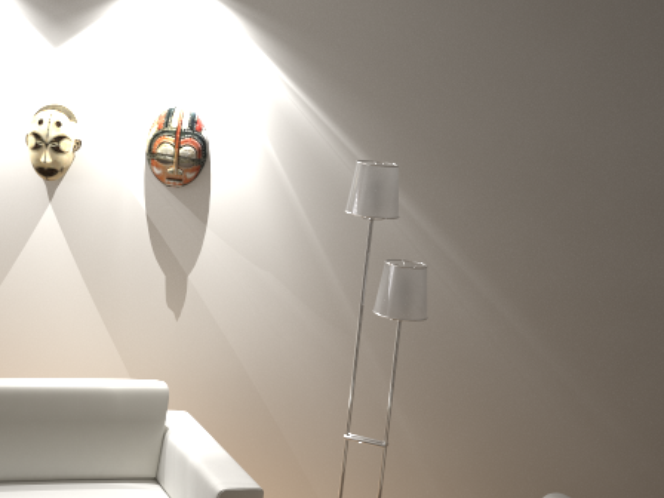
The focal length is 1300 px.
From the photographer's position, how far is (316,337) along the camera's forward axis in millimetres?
5561

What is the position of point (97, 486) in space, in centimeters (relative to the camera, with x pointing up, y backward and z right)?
(-87, -478, -86)

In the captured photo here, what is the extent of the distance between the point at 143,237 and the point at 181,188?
0.27 meters

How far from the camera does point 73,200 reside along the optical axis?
5499 mm

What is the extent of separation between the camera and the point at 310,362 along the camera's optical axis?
558 centimetres

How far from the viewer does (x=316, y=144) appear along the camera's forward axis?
17.8ft

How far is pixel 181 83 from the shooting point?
5407mm

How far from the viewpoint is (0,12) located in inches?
212

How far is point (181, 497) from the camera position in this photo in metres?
4.68

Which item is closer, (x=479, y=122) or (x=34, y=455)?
(x=34, y=455)

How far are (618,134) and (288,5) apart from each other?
57.5 inches

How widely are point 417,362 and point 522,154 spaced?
38.6 inches

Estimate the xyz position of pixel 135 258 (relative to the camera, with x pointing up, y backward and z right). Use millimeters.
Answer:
(-40, -5530, -842)

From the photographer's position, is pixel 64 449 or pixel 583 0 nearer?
pixel 64 449

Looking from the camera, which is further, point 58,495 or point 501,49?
point 501,49

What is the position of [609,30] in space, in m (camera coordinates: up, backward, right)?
(0.90, -5.33, 1.13)

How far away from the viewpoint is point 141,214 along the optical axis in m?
5.50

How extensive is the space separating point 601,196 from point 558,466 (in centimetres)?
116

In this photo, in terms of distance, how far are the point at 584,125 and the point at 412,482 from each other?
5.50ft

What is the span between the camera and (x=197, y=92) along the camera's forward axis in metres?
5.41

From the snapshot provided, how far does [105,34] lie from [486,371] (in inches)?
84.4
